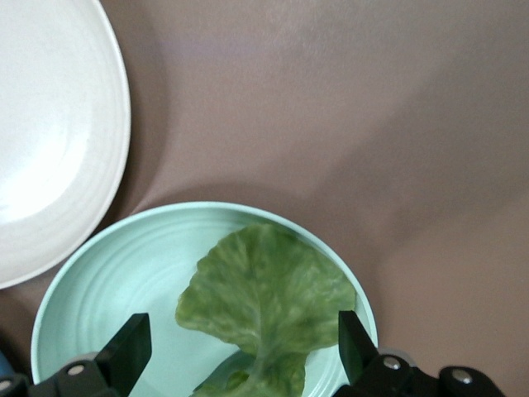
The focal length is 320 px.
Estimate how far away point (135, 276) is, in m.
0.194
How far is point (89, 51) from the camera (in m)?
0.155
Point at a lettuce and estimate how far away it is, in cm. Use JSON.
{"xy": [265, 293], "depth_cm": 16.8}
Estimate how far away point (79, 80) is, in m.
0.160
